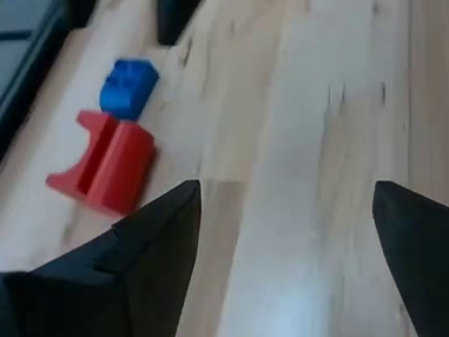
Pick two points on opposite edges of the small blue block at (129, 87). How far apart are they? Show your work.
Physical span ~ 3.7 cm
Edges: (106, 76), (149, 97)
Span in the image = sqrt((149 - 106)**2 + (97 - 76)**2) = 48 px
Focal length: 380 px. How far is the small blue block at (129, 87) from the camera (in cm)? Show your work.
Distance = focal length * physical span / span in the image = 380 * 3.7 / 48 = 29.3 cm
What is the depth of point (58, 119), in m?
0.333
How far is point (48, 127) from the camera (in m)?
0.331
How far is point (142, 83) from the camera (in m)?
0.306
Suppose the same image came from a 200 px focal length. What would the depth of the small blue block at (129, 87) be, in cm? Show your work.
Distance = focal length * physical span / span in the image = 200 * 3.7 / 48 = 15.4 cm
